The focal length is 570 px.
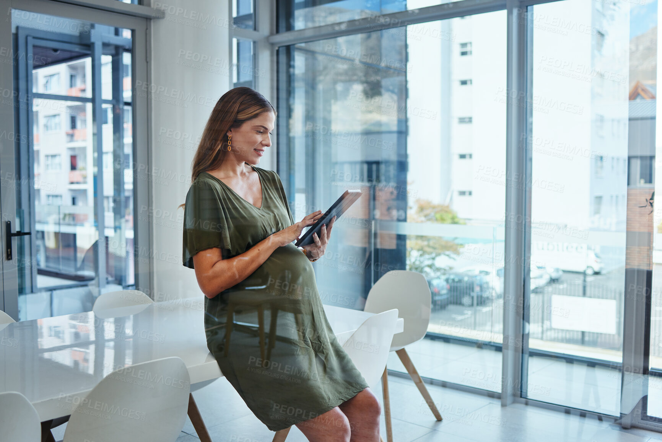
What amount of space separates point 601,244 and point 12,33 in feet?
11.2

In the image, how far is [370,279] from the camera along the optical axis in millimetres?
3834

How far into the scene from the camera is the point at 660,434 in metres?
2.70

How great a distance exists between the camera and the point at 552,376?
3.12 m

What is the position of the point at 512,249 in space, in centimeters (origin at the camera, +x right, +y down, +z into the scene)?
(102, 16, 320)

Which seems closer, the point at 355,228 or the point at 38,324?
the point at 38,324

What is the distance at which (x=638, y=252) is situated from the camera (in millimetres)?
2818

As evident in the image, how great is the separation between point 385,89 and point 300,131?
2.67 ft

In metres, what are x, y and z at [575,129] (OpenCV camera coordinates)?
(1.28, -0.48, 3.00)

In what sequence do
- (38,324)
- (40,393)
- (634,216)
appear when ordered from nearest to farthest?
(40,393) → (38,324) → (634,216)

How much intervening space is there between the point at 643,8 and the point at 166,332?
264 cm

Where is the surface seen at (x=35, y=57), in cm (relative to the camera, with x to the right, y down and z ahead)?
(-172, -95, 333)

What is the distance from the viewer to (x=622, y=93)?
2846 mm

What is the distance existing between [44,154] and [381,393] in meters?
2.48

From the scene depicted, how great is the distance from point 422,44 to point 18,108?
2.40 metres

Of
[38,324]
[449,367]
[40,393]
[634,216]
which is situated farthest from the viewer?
[449,367]

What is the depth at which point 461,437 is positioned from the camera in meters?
2.85

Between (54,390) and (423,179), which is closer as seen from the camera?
(54,390)

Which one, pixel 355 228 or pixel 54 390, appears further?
pixel 355 228

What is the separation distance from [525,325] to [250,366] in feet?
6.48

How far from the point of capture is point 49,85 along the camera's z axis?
339cm

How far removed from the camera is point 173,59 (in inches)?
149

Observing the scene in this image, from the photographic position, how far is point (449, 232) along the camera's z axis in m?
3.45
